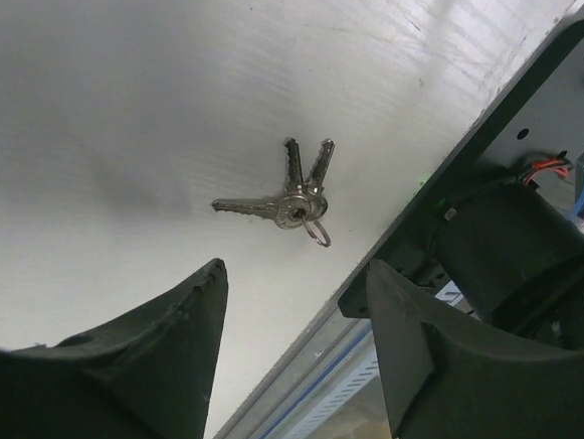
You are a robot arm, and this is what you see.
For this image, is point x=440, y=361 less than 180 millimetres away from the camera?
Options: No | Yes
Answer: Yes
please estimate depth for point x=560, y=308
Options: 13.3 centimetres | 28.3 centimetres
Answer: 13.3 centimetres
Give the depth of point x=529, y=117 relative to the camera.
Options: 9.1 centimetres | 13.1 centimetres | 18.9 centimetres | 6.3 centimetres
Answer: 18.9 centimetres
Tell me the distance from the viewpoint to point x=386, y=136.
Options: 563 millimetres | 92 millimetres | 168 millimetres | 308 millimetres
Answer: 168 millimetres
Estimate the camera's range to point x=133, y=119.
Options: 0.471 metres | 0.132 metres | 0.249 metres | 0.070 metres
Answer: 0.132 metres
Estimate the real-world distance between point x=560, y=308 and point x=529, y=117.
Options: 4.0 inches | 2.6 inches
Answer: 4.0 inches
